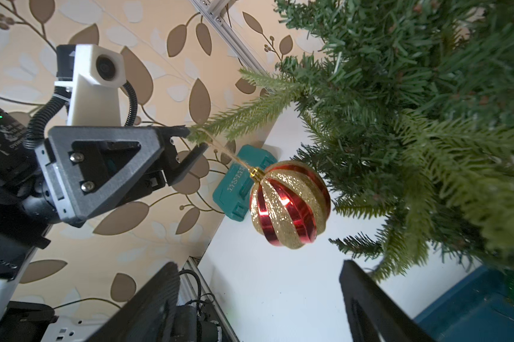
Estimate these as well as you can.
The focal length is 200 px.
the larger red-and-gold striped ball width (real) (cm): 7
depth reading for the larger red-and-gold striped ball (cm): 17
